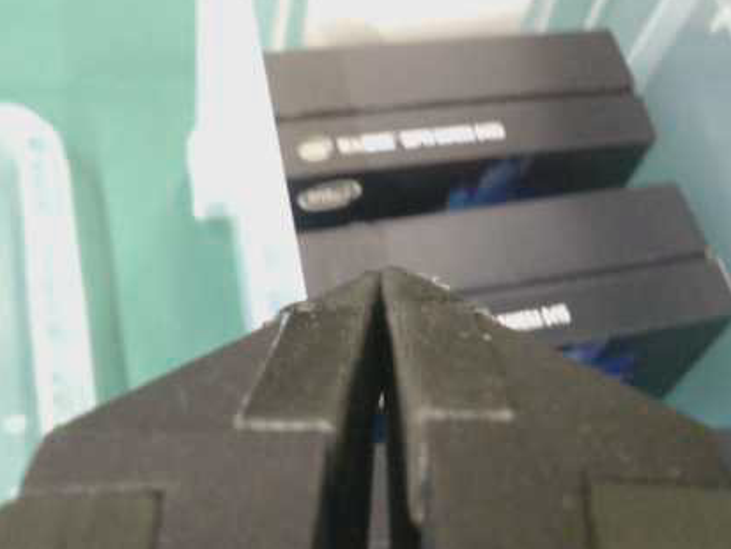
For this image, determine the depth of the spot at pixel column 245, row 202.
That's 0.331 m.
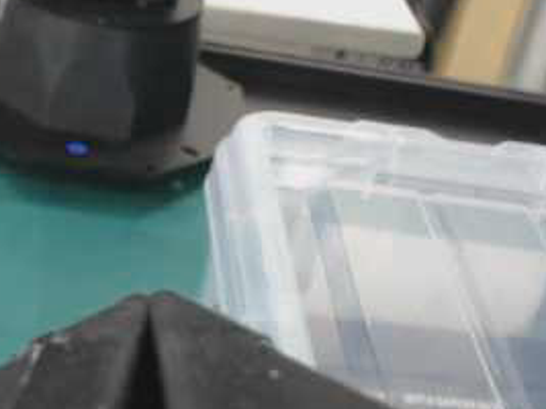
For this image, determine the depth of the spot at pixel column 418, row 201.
That's 0.504 m.
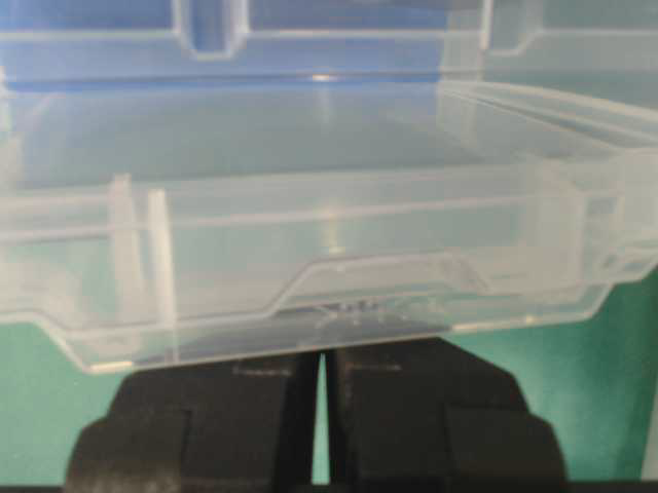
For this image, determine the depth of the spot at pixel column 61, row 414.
That's 0.279 m.
